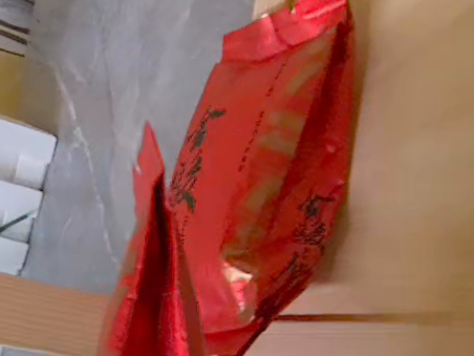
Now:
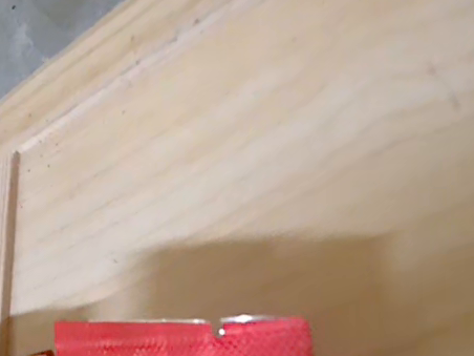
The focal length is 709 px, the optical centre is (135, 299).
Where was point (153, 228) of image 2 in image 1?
out of view
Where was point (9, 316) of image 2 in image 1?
out of view
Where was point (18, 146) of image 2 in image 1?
out of view
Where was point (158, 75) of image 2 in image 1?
out of view
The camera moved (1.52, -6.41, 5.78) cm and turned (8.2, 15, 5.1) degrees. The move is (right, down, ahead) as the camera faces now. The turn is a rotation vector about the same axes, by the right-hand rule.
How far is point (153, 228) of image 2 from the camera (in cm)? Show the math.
Match in image 1: out of view, so can't triangulate
Estimated depth ~ 15.2 cm
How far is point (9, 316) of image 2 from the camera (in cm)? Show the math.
Match in image 1: out of view, so can't triangulate
Estimated depth ~ 19.0 cm
